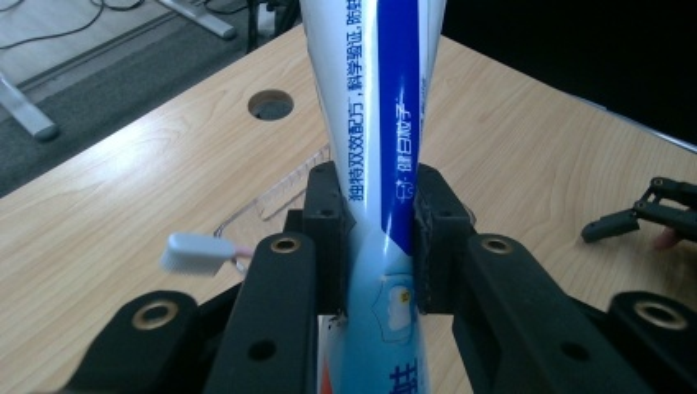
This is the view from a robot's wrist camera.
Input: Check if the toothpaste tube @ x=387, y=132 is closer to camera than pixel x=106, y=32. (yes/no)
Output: Yes.
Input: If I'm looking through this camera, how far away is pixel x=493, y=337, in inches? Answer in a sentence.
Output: The range from the camera to pixel x=493, y=337 is 2.6 inches.
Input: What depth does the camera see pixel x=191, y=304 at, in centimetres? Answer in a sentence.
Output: The z-distance from the camera to pixel x=191, y=304 is 6.2 centimetres.
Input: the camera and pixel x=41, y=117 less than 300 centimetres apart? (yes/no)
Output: Yes.
